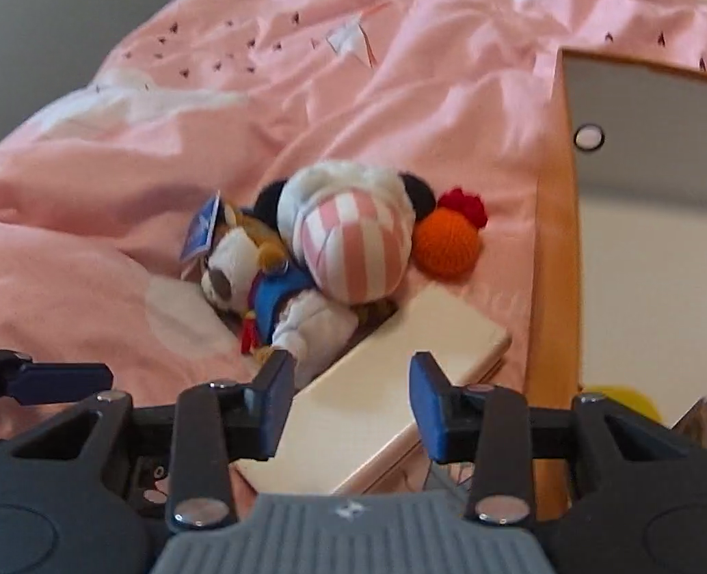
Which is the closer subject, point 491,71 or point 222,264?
point 222,264

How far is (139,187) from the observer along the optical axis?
13.04 inches

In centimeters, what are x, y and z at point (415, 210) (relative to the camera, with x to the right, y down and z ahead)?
(3.9, -4.8, 32.0)

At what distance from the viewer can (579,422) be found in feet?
0.28

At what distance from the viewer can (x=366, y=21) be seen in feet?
1.70

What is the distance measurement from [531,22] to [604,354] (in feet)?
1.34

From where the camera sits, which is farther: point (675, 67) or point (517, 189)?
point (517, 189)

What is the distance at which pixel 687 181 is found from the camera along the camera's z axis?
0.33 m

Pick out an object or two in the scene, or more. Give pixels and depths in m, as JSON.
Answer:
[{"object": "cream box", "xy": [381, 396], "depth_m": 0.263}, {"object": "orange crochet ball", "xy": [446, 242], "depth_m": 0.312}]

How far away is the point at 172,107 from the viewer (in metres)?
0.38

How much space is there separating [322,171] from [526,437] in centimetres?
22.9

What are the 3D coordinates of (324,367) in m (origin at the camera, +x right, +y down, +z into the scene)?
(-0.016, 0.044, 0.281)

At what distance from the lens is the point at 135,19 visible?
56.99 inches

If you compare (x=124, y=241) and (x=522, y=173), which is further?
(x=522, y=173)

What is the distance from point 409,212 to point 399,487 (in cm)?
16.0

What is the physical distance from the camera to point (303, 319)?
268 mm

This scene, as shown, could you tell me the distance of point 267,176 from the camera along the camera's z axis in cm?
38.0

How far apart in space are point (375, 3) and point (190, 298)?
445mm
